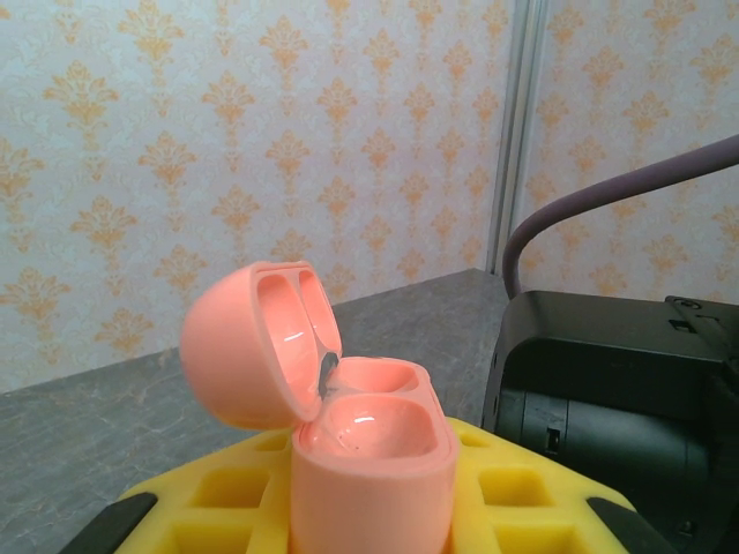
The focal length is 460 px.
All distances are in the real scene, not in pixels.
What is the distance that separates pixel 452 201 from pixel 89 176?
0.526m

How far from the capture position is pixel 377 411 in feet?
0.225

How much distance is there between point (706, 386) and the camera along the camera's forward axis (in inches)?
4.33

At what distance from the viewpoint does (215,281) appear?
0.557m

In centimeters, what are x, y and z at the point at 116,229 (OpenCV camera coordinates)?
(-26.1, -5.2, 47.6)

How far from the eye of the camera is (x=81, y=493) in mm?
343

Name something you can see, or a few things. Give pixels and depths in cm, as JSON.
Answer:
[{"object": "open charging case", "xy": [370, 485], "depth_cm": 4.9}]

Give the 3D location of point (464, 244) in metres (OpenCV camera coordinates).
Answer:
(0.180, -0.061, 0.813)

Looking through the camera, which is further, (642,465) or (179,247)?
(179,247)

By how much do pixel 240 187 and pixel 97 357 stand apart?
9.83 inches

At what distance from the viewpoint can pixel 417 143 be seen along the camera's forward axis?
2.235 ft

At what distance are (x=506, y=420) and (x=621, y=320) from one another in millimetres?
44

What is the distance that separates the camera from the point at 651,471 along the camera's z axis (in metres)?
0.113

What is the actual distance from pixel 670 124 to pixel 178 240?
2.123 feet

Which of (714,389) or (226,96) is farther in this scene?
(226,96)

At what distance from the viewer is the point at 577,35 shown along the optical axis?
0.673 metres

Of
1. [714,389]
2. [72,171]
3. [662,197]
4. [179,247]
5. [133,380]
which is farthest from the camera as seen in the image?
[662,197]

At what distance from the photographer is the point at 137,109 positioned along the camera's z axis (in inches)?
17.93
